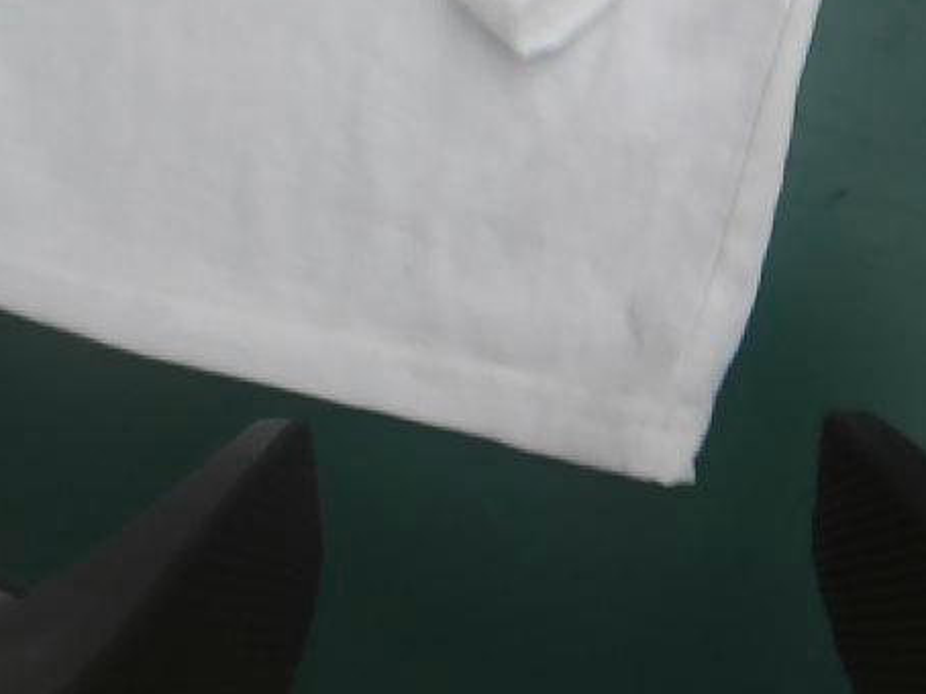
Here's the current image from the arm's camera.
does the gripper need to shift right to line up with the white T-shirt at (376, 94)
No
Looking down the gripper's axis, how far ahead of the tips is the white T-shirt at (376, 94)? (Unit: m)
The white T-shirt at (376, 94) is 0.18 meters ahead.
